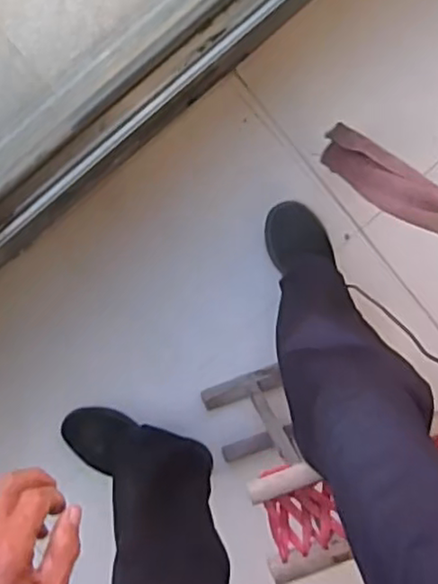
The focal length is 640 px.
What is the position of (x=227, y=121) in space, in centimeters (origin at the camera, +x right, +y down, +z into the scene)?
(1.4, -28.7, 106.2)

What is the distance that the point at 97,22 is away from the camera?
3.660 ft

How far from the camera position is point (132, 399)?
110.2cm

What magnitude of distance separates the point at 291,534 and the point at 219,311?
403 mm

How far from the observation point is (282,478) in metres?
0.791

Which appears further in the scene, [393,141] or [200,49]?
[393,141]

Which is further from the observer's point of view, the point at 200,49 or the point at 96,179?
the point at 96,179

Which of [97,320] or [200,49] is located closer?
[200,49]

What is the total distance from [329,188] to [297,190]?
5.5cm

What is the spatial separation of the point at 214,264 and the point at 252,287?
0.253 ft

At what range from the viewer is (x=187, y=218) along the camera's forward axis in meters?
1.097

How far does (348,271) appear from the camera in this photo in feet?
3.698

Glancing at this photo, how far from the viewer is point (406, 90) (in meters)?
1.102

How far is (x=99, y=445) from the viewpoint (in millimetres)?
1062

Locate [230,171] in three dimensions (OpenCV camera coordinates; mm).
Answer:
(19, -207, 1088)

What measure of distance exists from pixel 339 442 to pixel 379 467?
5.1 cm

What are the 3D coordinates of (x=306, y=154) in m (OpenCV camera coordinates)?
(0.146, -0.235, 1.089)

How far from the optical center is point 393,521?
0.594m

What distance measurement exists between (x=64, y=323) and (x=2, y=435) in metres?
0.223

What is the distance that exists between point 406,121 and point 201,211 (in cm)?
38.6

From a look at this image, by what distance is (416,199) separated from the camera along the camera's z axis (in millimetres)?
748
